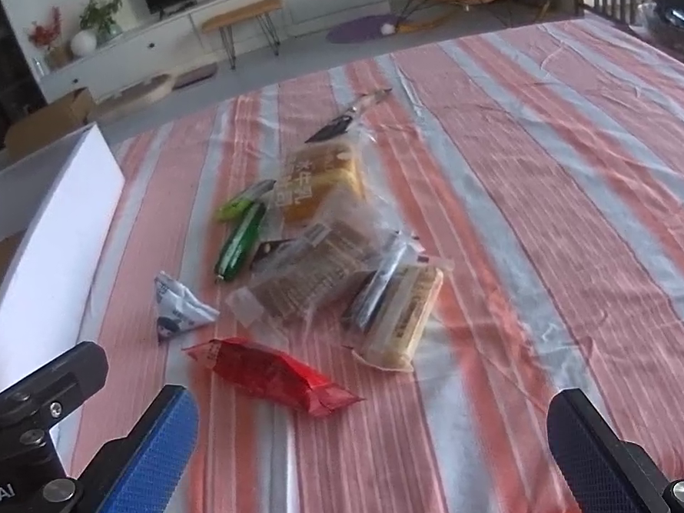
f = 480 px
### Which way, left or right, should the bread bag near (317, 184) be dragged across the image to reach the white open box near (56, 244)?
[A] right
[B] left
[B]

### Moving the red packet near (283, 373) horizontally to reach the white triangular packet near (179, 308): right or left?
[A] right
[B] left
[B]

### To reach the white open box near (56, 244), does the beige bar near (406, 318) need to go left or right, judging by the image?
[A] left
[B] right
[A]

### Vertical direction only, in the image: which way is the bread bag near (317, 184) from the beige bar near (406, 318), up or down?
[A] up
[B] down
[A]

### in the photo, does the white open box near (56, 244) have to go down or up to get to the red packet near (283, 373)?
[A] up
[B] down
[B]

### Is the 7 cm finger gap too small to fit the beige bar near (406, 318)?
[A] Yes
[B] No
[B]

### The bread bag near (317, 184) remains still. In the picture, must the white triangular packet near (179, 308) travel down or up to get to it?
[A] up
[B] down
[A]

